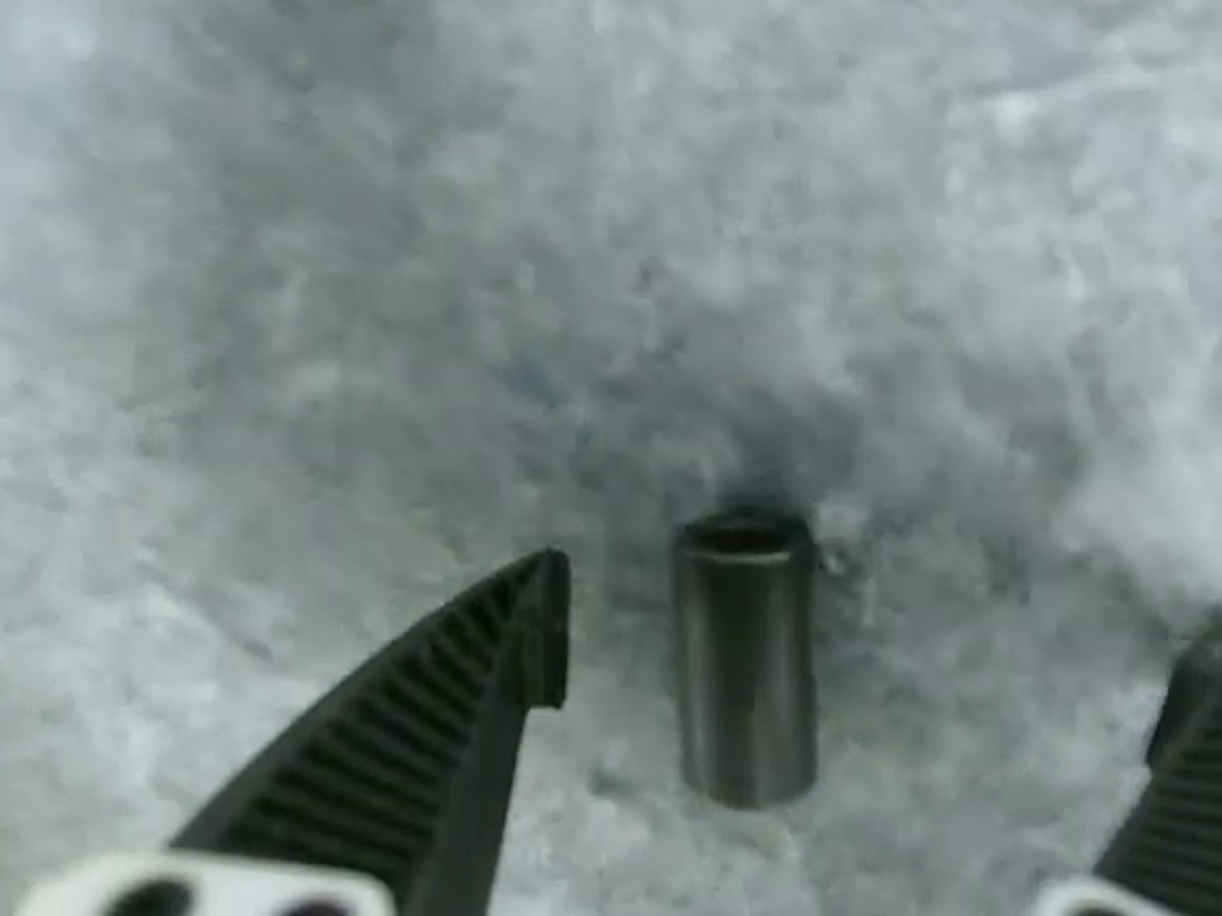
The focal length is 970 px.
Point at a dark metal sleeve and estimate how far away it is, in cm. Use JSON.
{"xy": [746, 658], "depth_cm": 12.5}
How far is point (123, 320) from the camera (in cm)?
16.6
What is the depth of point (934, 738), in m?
0.131
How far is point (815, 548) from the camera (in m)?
0.131
